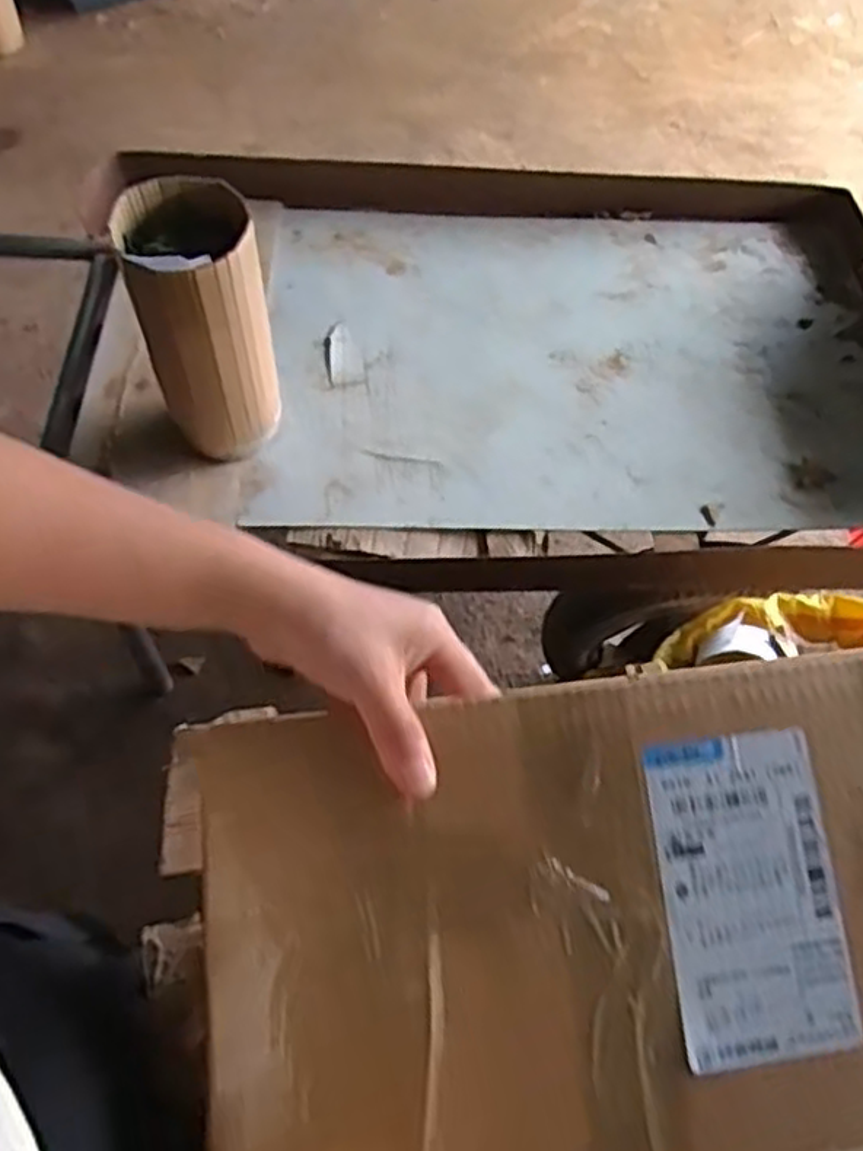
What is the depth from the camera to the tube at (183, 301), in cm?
95.3
